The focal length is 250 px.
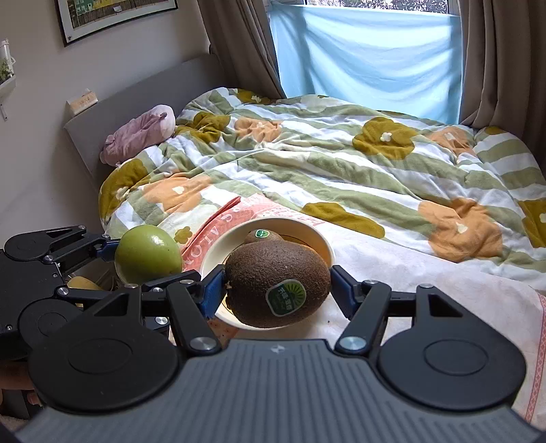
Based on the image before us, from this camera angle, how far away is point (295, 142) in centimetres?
101.5

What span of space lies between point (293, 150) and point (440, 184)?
555 mm

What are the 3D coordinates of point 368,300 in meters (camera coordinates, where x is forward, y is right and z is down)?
(0.081, 0.032, 0.032)

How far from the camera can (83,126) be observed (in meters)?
0.897

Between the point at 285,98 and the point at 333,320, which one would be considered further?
the point at 285,98

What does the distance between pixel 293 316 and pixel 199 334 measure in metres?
0.063

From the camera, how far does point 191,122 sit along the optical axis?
123.2cm

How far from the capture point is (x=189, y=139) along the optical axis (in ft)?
3.518

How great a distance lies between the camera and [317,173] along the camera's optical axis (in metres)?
0.874

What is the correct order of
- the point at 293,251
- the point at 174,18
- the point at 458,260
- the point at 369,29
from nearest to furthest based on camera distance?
1. the point at 293,251
2. the point at 458,260
3. the point at 369,29
4. the point at 174,18

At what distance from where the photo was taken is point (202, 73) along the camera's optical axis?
1.400m

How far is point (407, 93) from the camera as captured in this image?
1200mm

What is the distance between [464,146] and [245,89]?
1371 mm

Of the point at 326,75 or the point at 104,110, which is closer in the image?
the point at 104,110

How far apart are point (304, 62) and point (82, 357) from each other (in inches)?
67.57

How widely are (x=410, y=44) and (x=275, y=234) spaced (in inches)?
52.46

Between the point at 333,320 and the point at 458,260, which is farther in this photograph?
the point at 458,260

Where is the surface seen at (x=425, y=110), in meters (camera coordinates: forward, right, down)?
(1.196, 0.857, -0.566)

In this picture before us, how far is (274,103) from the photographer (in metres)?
1.475

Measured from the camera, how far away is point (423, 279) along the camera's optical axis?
32.3cm

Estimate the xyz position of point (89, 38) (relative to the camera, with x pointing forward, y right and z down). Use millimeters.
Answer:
(804, -952, -878)

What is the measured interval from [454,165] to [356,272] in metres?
0.639

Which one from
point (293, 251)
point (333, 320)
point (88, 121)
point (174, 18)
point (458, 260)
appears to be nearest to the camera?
point (293, 251)
